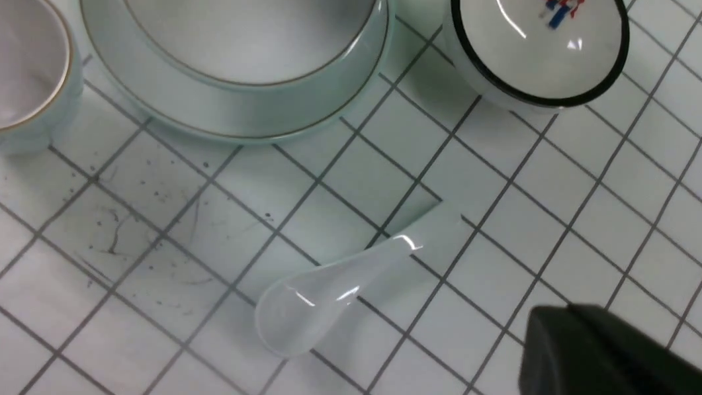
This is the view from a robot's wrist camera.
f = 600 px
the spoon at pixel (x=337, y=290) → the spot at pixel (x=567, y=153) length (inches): 7
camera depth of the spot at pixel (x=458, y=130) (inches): 15
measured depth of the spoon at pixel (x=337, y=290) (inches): 13
